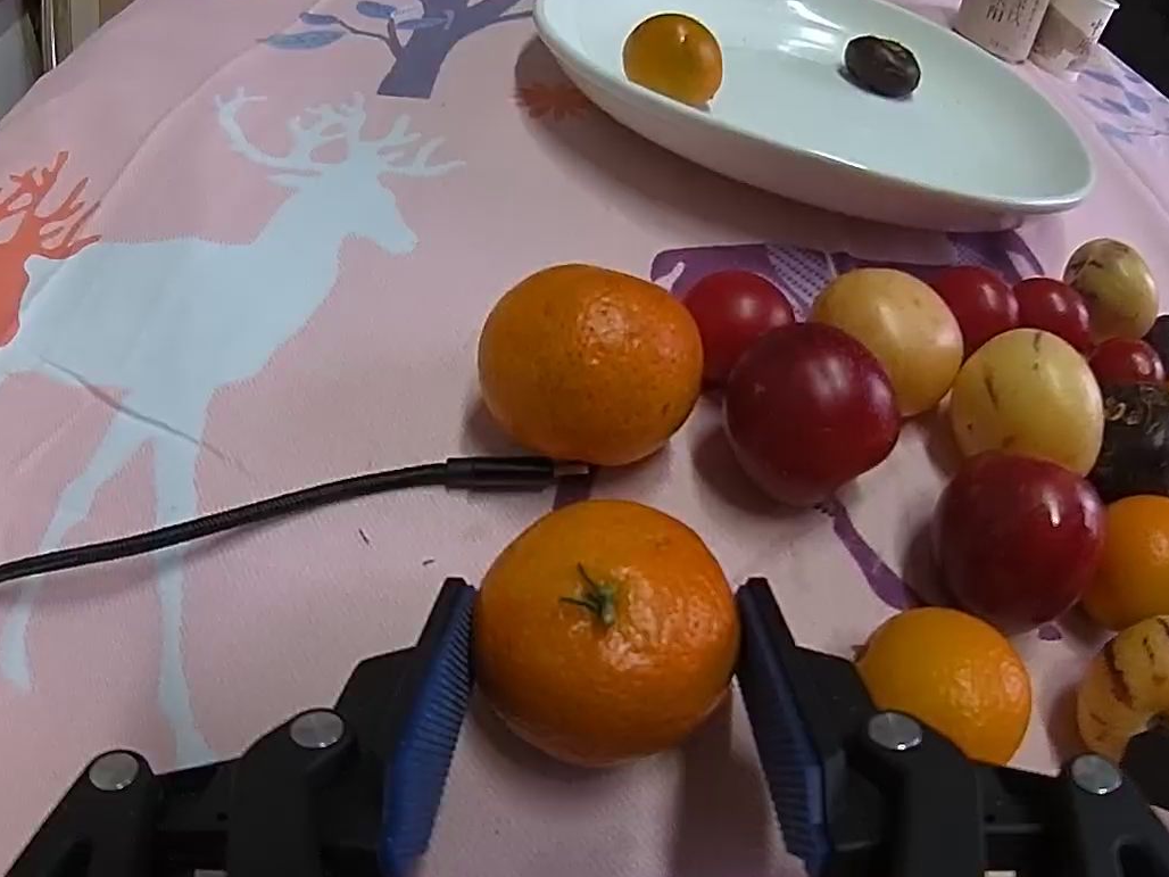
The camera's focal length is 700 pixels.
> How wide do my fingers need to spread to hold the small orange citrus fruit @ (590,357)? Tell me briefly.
4.5 cm or so.
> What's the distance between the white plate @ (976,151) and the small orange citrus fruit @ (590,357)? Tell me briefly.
Best guess: 25.8 cm.
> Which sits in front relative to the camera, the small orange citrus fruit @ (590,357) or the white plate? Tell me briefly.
Going with the small orange citrus fruit.
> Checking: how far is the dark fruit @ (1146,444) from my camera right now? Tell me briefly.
Looks like 14.6 cm.
